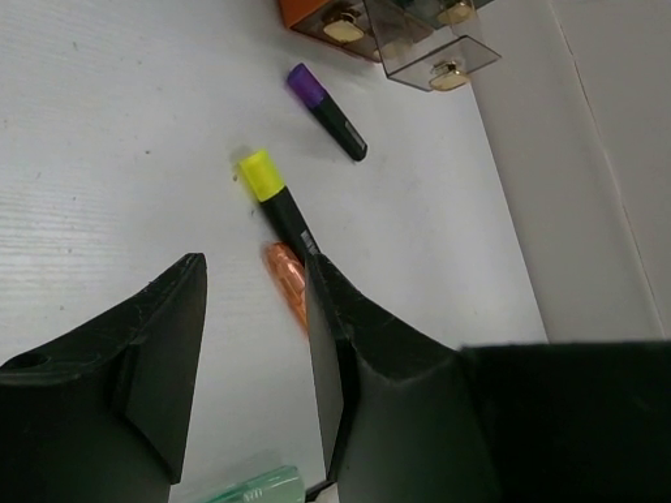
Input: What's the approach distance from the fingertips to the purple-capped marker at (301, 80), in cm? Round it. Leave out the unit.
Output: 28
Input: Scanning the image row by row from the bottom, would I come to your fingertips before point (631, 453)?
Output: no
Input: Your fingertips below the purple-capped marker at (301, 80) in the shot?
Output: yes
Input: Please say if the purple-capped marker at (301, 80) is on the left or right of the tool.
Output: right
